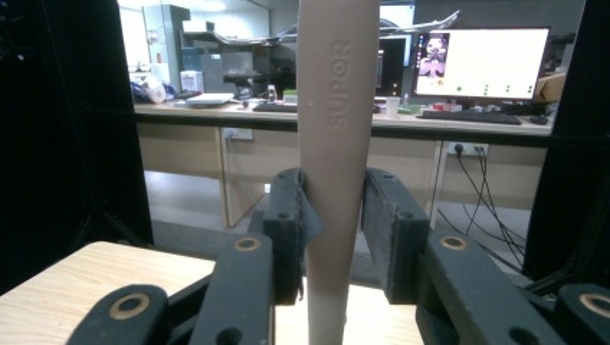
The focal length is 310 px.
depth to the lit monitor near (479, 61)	1.61 metres.
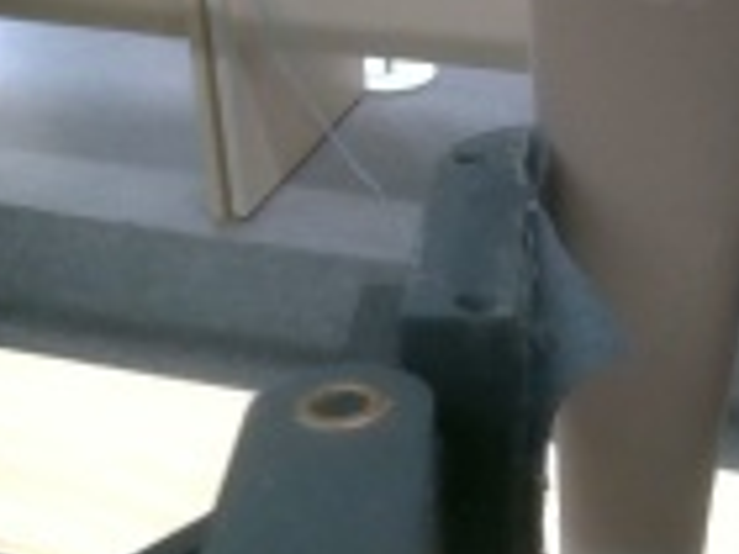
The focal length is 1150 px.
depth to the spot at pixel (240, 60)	1.89 metres.
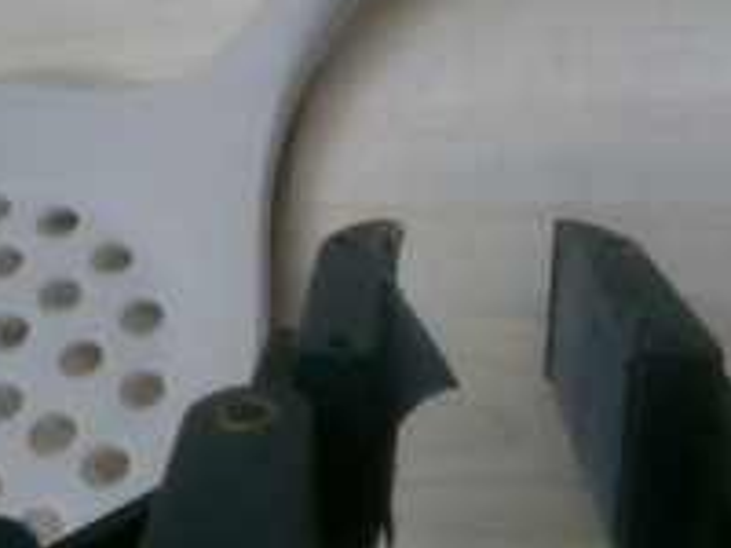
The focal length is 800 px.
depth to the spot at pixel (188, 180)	0.18 metres.
